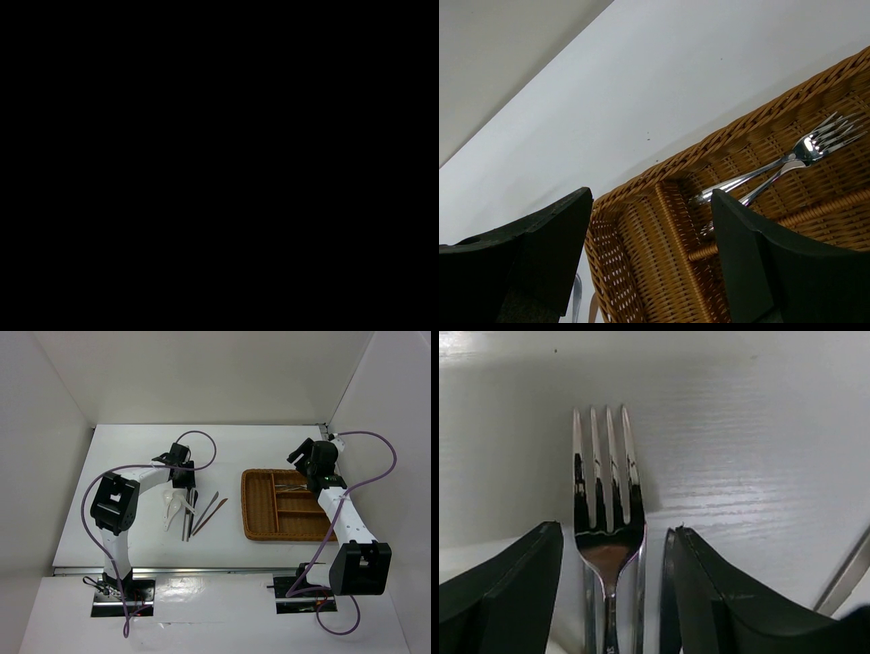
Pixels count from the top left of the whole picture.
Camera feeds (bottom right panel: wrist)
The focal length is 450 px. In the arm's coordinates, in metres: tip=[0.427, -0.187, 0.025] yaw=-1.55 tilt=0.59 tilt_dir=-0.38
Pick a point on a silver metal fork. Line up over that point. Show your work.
Silver metal fork: at (609, 547)
Going straight down, the gripper lands at: (613, 534)
Offset right in the image ≈ -0.002 m
Offset up in the image ≈ -0.004 m
Image right, in the arm's axes = (cos(yaw), sin(yaw)) = (cos(-1.55), sin(-1.55)) = (0.021, -1.000)
Image up, in the arm's axes = (-sin(yaw), cos(yaw)) = (1.000, 0.021)
Move = offset right · image right + offset up · image up = -0.002 · (0.021, -1.000) + (-0.004) · (1.000, 0.021) = (-0.004, 0.002) m
Target = tip + move = (0.427, -0.187) + (-0.004, 0.002) = (0.423, -0.185) m
Length of the move = √((-0.004)² + 0.002²) = 0.004 m
Lined up already (within 0.02 m)? 0.004 < 0.02, so yes
